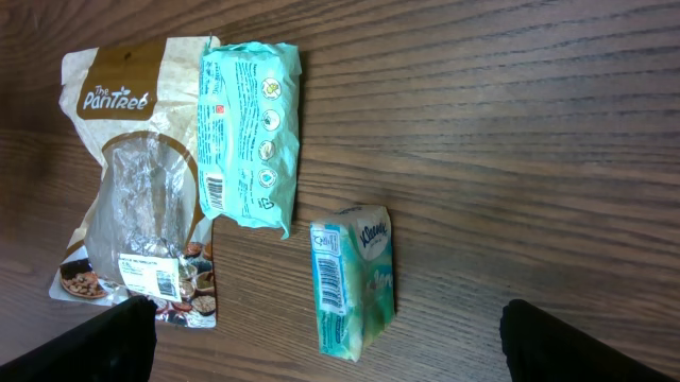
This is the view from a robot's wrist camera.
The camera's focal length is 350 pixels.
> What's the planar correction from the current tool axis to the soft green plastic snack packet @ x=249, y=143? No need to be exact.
57 mm to the left and 7 mm up, then it's aligned.
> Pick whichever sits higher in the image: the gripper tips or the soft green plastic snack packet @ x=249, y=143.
The soft green plastic snack packet @ x=249, y=143 is higher in the image.
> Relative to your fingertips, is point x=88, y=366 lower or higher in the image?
Point x=88, y=366 is lower in the image.
